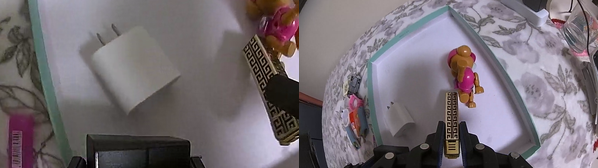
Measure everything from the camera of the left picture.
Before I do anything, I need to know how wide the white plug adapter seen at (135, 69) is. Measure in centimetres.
4.1

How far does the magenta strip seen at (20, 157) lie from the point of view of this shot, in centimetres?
13.6

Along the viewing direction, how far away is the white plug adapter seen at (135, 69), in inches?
5.1

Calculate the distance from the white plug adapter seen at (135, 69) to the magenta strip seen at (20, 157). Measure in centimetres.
9.5

